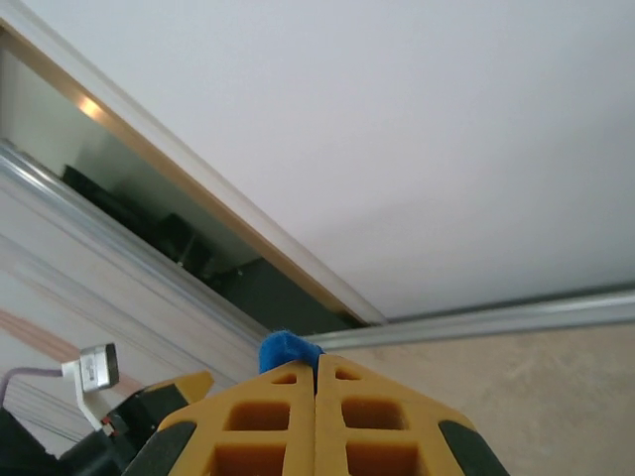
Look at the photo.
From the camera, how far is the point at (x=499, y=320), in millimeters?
607 mm
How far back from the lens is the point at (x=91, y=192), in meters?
3.451 m
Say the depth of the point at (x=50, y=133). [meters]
3.248 m
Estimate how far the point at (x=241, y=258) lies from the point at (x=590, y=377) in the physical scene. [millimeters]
3445 mm
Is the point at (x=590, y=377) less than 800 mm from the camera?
yep
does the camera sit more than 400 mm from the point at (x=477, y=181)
yep
